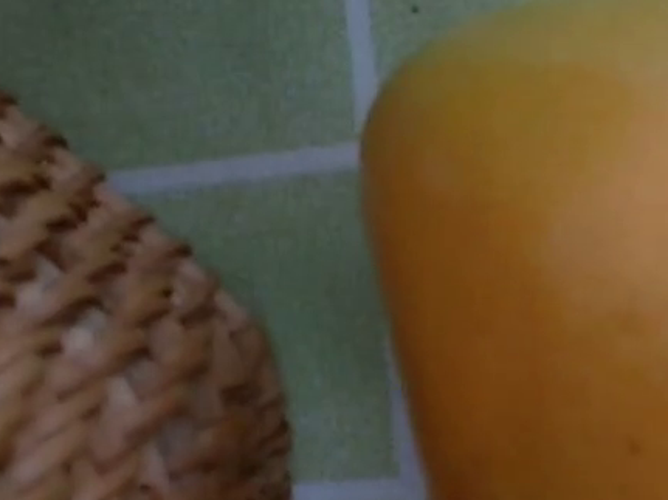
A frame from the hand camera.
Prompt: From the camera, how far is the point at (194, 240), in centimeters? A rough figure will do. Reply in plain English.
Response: The point at (194, 240) is at a depth of 17 centimeters.

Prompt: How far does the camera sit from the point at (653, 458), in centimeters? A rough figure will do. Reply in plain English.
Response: The camera is separated from the point at (653, 458) by 10 centimeters.

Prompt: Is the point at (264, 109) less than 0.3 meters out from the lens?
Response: yep

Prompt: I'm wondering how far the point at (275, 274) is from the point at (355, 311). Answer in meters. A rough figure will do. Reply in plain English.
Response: Straight-line distance, the point at (355, 311) to the point at (275, 274): 0.01 meters.

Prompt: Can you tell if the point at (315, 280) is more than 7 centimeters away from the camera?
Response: yep

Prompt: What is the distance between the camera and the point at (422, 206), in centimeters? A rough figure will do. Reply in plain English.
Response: Relative to the camera, the point at (422, 206) sits at a depth of 12 centimeters.

